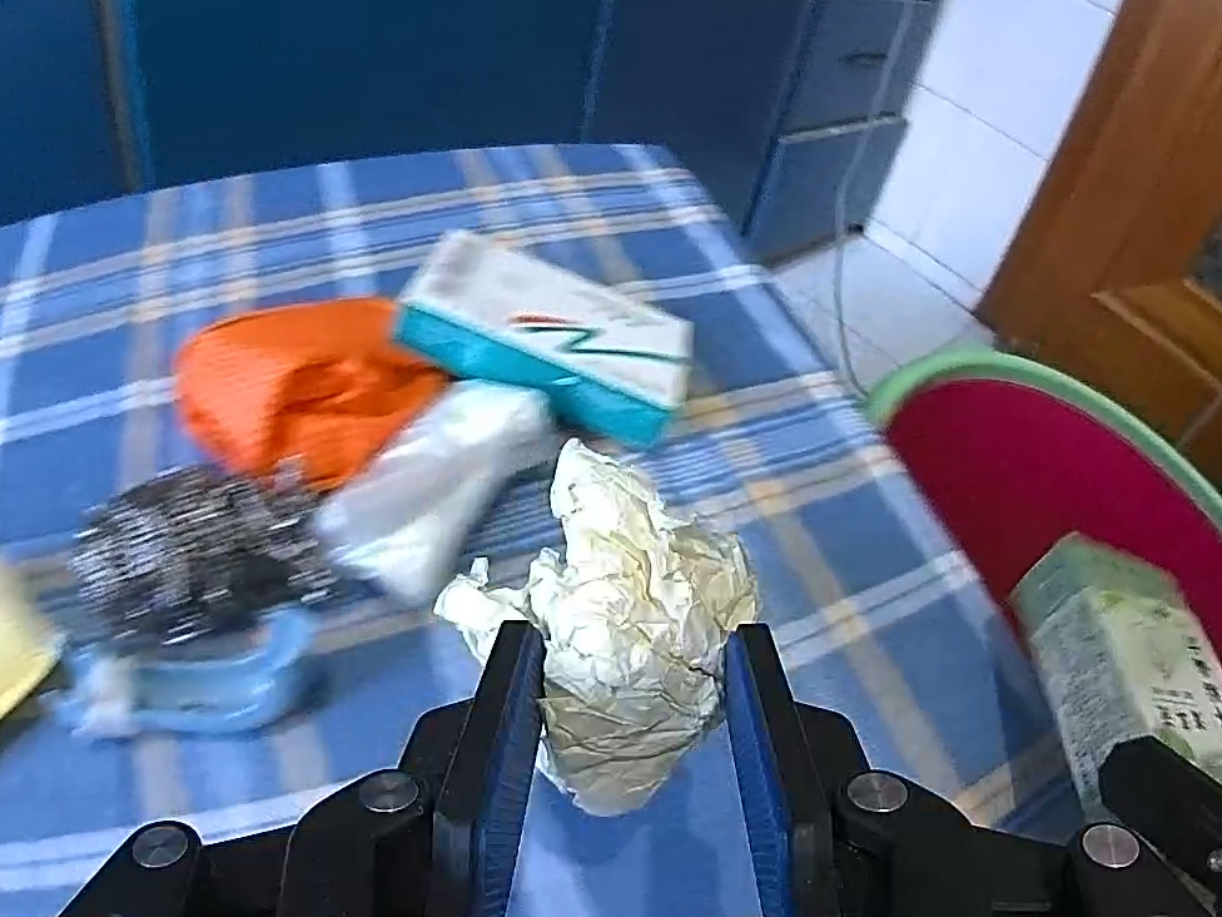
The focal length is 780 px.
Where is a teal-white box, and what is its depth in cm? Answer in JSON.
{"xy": [547, 342], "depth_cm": 22.9}
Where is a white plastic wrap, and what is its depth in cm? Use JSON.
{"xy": [431, 476], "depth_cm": 19.7}
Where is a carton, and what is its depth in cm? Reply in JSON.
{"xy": [1136, 667], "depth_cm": 15.5}
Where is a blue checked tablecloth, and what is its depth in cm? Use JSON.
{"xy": [33, 838], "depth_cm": 13.0}
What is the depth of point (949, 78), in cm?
118.3
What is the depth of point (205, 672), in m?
0.16
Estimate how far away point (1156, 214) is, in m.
0.98
